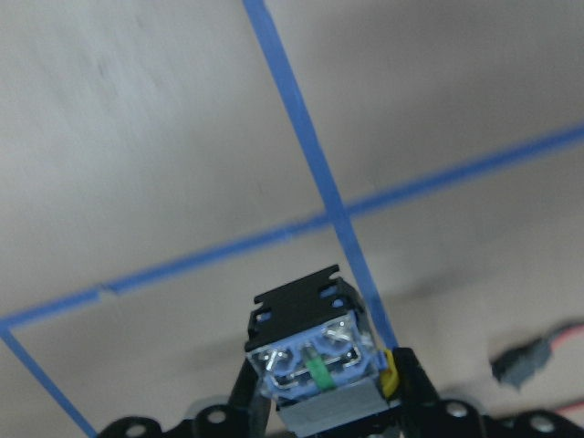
real distance the spot at <556, 227> to the spot at <568, 363> ... 108 millimeters.
range delta the spot at <237, 322> minus the spot at <542, 200> ... 43 millimeters.
the spot at <568, 363> distance to camera ... 283 millimeters.
